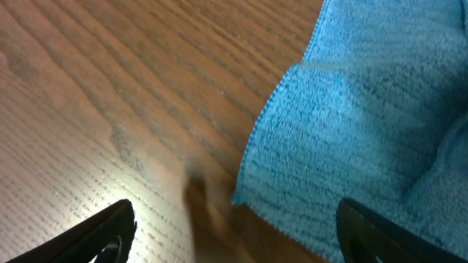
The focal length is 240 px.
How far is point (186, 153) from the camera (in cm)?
12.7
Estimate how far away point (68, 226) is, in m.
0.12
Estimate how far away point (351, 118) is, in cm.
12.2
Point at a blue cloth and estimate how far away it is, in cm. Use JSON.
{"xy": [368, 103], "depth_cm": 12.2}
